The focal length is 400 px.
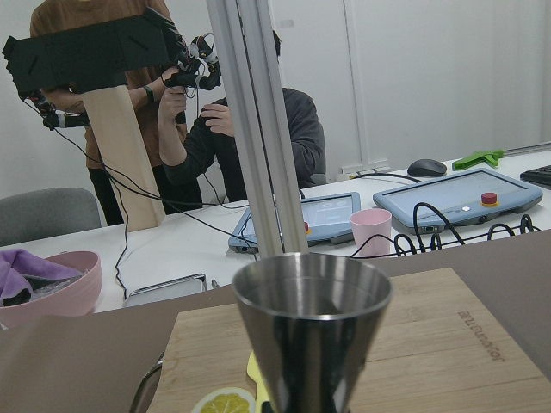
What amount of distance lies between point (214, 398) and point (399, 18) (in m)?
2.333

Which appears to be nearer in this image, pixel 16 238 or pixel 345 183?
pixel 345 183

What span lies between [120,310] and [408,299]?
0.376 metres

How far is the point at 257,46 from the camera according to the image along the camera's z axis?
42.2 centimetres

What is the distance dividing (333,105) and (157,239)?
159.2 centimetres

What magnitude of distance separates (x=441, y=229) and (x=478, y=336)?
1.525 feet

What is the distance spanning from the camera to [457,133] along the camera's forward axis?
2.434 meters

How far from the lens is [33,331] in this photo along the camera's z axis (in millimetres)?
533

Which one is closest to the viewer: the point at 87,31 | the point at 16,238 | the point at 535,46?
the point at 87,31

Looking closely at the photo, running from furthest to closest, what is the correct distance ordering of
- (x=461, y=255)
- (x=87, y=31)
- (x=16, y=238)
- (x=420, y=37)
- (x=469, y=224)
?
(x=420, y=37)
(x=16, y=238)
(x=87, y=31)
(x=469, y=224)
(x=461, y=255)

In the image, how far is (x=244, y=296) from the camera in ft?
0.393

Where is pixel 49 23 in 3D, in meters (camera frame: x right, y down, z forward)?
(-0.871, -0.713, 1.531)

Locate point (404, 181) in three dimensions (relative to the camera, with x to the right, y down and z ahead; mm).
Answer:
(354, -74, 1107)

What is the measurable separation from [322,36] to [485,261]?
78.49 inches

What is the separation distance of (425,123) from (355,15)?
74.8 cm

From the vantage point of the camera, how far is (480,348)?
0.345 m

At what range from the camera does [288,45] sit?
222.1cm

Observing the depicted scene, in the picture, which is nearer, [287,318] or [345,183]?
[287,318]

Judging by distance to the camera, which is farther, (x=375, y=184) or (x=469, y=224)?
(x=375, y=184)

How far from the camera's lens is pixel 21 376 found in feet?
1.485

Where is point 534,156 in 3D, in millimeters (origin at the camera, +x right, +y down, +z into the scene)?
(714, -146, 1104)

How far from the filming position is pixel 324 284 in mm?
136

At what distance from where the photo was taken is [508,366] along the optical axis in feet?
1.052
